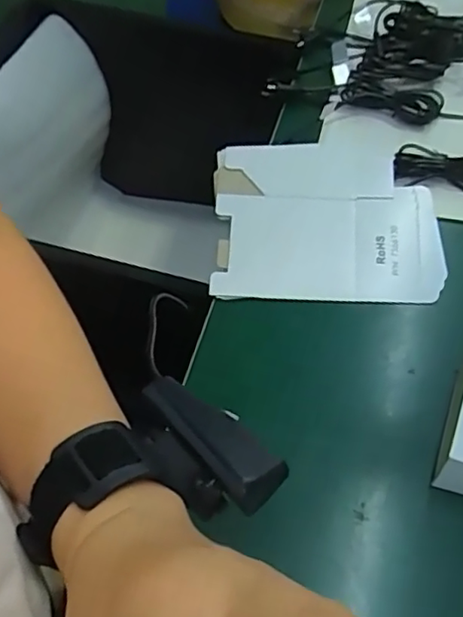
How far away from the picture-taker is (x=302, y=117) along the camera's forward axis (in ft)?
2.026

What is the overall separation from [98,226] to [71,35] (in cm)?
32.4

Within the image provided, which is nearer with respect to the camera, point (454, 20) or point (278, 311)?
point (278, 311)

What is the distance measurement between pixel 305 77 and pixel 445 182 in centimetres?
18.5

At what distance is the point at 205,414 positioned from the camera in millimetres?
265

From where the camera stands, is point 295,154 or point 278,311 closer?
point 278,311

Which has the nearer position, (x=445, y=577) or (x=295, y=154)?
(x=445, y=577)

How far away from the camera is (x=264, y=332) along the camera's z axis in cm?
49.8

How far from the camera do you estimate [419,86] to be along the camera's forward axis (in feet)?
2.035

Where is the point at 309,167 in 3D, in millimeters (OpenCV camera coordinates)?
(71, -124, 559)

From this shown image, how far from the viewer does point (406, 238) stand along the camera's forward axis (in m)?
0.525

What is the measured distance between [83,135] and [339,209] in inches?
25.39

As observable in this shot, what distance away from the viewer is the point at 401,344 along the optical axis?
0.473 metres

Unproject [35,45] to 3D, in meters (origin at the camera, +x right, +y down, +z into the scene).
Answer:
(-0.279, -0.373, 0.966)

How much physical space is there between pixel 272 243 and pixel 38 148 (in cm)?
68.3

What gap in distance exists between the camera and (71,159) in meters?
1.090

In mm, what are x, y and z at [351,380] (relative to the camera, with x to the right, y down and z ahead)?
(95, 57, 470)

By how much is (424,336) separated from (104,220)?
2.645 ft

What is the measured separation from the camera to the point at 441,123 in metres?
0.607

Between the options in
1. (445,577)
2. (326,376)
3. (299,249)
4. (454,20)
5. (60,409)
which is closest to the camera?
(60,409)

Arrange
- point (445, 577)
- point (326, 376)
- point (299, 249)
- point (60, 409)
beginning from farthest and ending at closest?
point (299, 249) → point (326, 376) → point (445, 577) → point (60, 409)

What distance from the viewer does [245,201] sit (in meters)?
0.547

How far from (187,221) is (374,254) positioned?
66.4 centimetres
